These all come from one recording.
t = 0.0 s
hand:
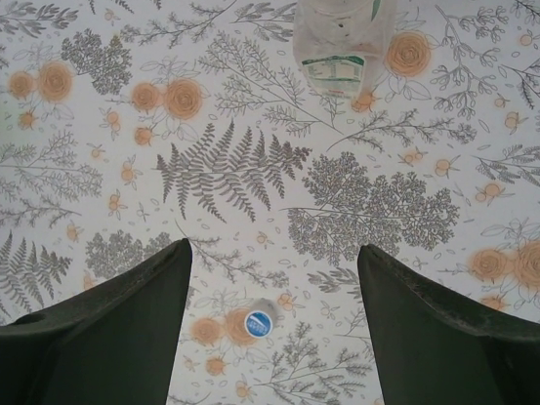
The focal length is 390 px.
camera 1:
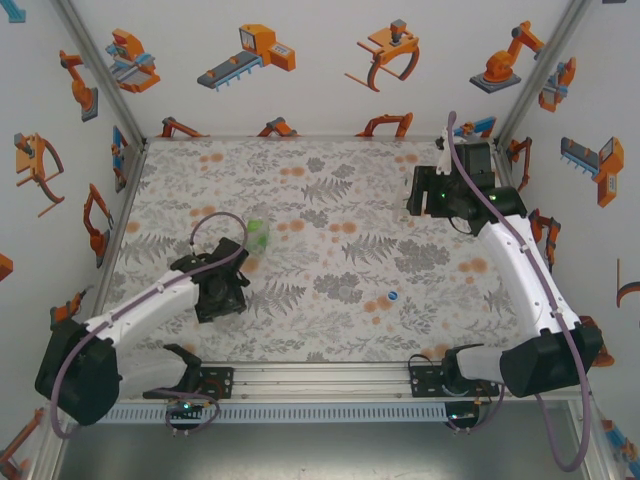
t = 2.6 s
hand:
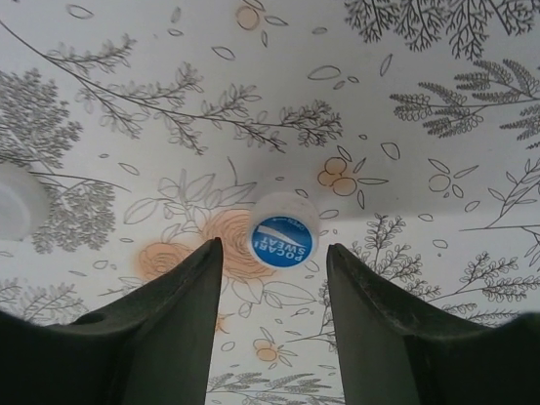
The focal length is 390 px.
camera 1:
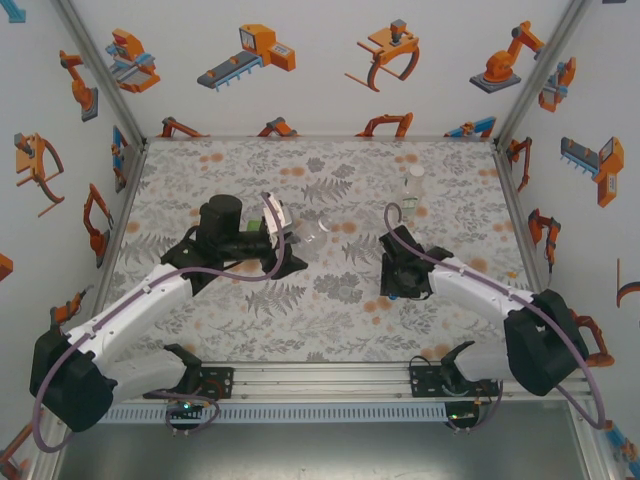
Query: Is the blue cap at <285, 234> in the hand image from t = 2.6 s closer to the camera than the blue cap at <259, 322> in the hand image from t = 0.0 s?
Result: yep
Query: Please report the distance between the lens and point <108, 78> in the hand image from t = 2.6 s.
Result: 14.3 centimetres
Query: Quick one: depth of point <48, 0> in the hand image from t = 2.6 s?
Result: 13.2 centimetres
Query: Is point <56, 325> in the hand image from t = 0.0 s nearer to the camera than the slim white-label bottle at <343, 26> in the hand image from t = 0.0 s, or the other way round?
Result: point <56, 325> in the hand image from t = 0.0 s
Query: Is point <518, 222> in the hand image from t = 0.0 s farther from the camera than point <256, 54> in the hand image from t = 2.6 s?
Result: yep
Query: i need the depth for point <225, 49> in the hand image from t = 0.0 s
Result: 37.0 centimetres
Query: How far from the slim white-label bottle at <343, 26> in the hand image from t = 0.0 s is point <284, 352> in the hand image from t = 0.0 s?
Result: 31.1 centimetres
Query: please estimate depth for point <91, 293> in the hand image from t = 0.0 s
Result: 9.3 centimetres
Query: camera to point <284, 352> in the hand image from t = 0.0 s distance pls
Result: 38.7 centimetres
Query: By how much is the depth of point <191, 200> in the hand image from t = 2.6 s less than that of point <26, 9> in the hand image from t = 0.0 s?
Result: 24.4 centimetres
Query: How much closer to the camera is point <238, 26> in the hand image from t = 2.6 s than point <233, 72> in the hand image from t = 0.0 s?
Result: 24.1 centimetres
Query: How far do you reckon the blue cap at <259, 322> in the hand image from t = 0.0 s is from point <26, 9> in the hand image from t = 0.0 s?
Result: 40.8 centimetres
